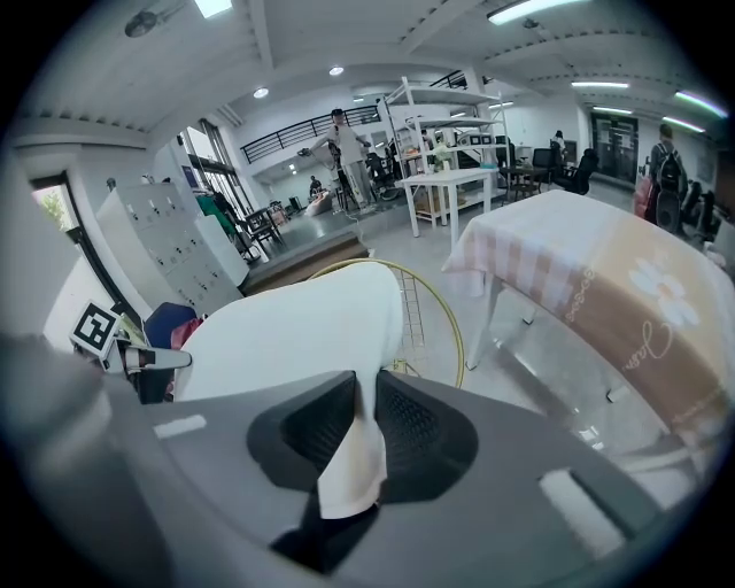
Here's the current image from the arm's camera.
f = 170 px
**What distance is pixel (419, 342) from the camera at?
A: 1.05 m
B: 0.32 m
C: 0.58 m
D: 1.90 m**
A

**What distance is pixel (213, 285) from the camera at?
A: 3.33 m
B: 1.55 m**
B

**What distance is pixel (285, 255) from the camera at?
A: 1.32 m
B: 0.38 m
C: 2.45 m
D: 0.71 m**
C

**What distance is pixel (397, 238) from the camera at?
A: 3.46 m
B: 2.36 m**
B

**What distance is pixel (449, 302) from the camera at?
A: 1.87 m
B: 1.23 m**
B

